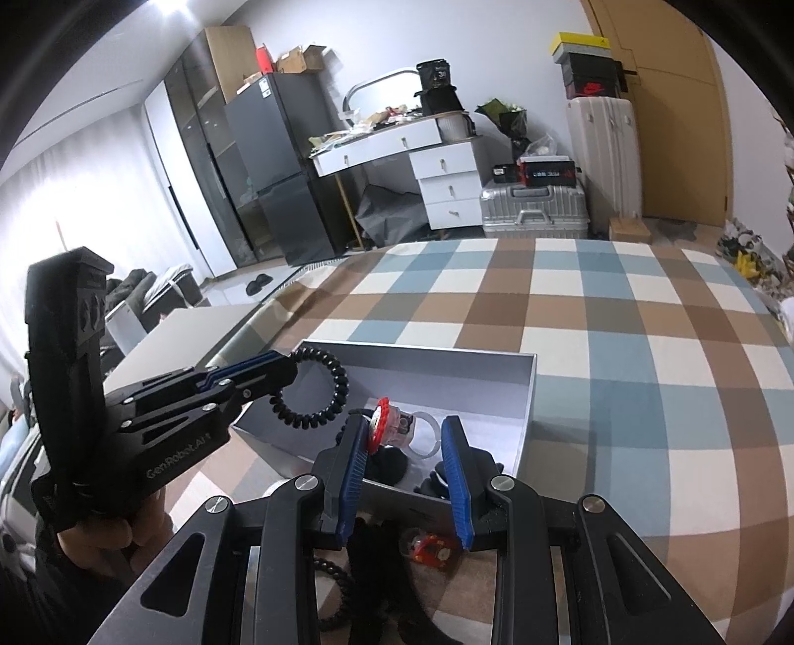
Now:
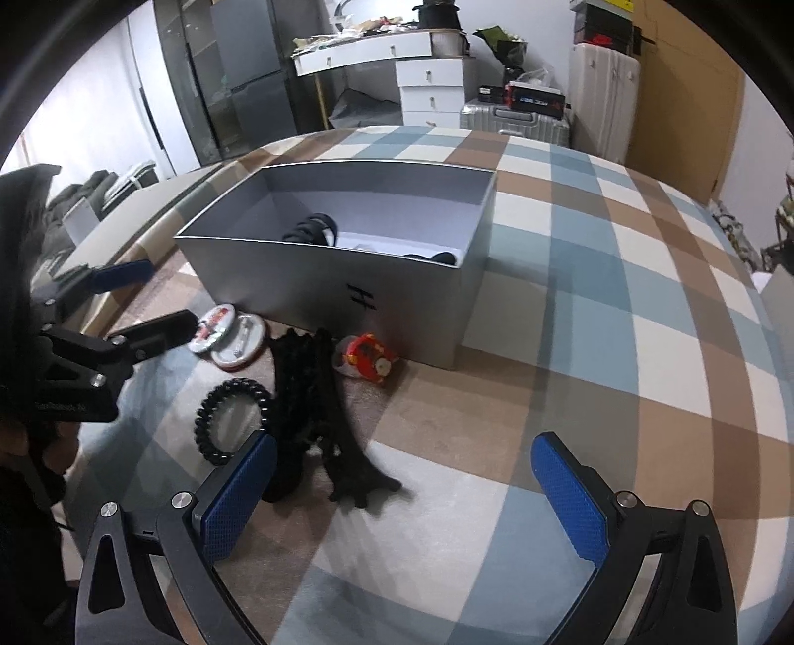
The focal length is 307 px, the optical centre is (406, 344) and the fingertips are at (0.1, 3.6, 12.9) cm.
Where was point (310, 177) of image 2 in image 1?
[356, 356]
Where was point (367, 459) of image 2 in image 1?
[434, 625]
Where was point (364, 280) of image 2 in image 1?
[425, 510]
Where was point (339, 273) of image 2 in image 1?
[403, 503]
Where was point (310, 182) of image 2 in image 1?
[357, 360]
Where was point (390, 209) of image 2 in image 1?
[438, 387]
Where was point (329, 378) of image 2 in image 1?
[398, 564]
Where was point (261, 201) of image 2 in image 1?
[310, 372]
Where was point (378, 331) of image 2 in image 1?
[438, 528]
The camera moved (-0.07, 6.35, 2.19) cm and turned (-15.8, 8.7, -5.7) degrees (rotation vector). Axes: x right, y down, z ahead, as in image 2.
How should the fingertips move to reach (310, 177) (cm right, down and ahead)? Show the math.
In image 1: (356, 356)
Lens distortion: too large to triangulate
Depth by eye: about 19.2 cm
Right of the camera: about -7.0 cm
Down from the camera: about -12.2 cm
From the fingertips = (right, down, depth) - fingertips = (-7.0, -12.2, 19.2) - (0.1, 3.6, 12.9) = (-7.1, -15.8, 6.3) cm
Between the fingers? no
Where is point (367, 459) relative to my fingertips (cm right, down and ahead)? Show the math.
In image 1: (434, 625)
Lens distortion: too large to triangulate
Depth by eye: about 11.9 cm
Right of the camera: about -1.6 cm
Down from the camera: about 4.7 cm
From the fingertips = (right, down, depth) - fingertips = (-1.6, 4.7, 11.9) - (0.1, 3.6, 12.9) = (-1.7, 1.1, -1.0) cm
Between the fingers? yes
